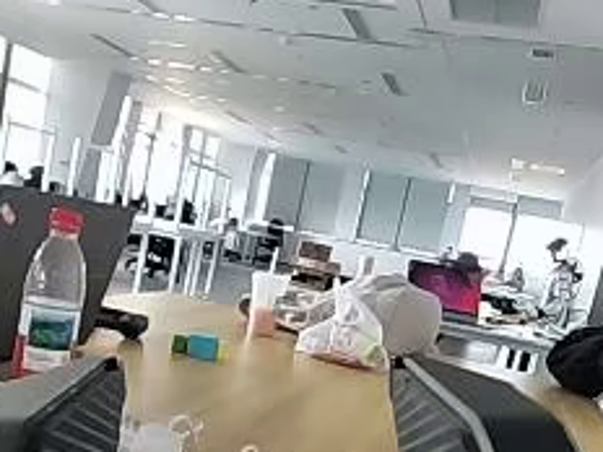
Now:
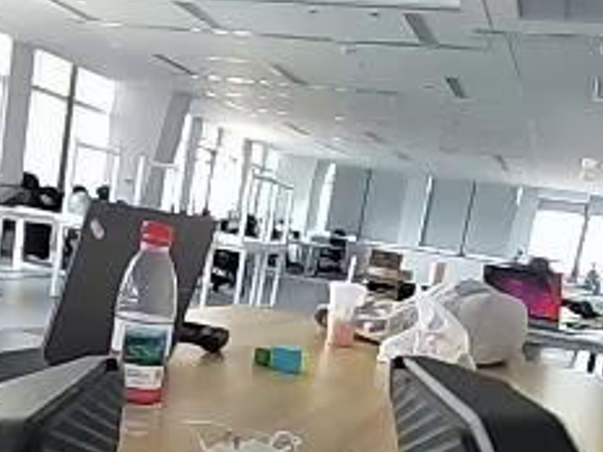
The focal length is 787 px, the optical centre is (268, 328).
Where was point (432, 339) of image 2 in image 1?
[347, 330]
